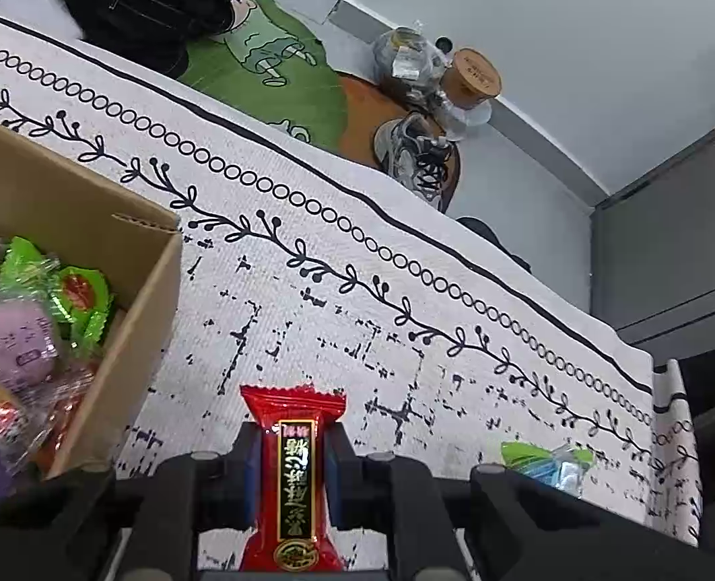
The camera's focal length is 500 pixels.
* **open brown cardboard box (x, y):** (x=29, y=182)
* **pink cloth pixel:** Pink cloth not found
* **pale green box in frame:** No
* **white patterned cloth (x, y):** (x=366, y=297)
